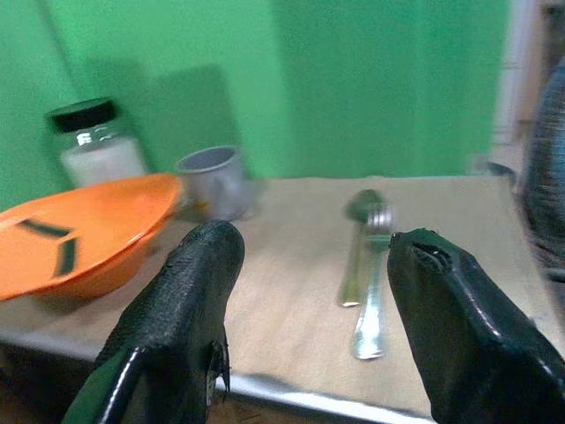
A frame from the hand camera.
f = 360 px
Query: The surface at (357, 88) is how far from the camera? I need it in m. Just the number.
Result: 0.442
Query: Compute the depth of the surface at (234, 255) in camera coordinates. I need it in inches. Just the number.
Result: 3.8
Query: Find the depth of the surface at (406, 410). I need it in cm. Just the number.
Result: 22.2
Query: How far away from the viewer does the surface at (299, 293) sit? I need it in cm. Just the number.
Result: 32.2
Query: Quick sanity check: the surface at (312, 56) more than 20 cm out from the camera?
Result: Yep
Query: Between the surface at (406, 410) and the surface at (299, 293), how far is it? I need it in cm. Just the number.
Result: 12.8
